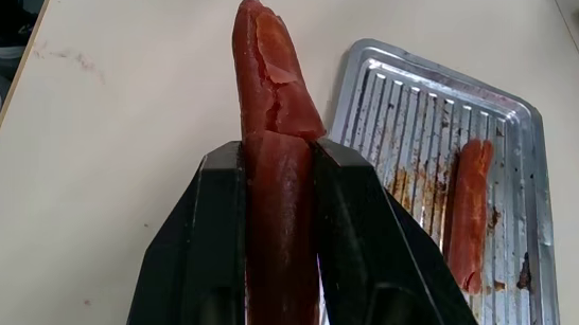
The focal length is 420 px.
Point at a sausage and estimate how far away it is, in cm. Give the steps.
Position in the image: (469, 213)
Endpoints: (452, 214), (485, 217)
Size in the image = sqrt((485 - 452)**2 + (217 - 214)**2) = 33 px
Real size ~ 1.9 cm
Depth = focal length * real size / size in the image = 420 * 1.9 / 33 = 24.2 cm
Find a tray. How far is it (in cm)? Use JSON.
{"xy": [407, 111], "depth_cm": 27.7}
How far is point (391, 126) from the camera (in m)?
0.271
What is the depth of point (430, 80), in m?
0.291
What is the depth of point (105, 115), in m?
0.251
